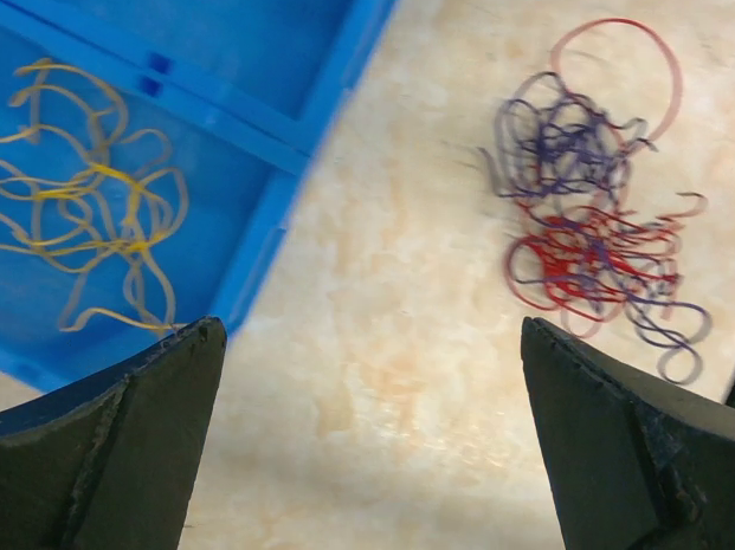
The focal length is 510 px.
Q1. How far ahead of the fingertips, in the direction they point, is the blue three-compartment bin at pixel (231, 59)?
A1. 0.225 m

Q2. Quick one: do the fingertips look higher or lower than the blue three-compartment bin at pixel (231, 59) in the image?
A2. lower

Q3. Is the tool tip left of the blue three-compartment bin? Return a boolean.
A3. false

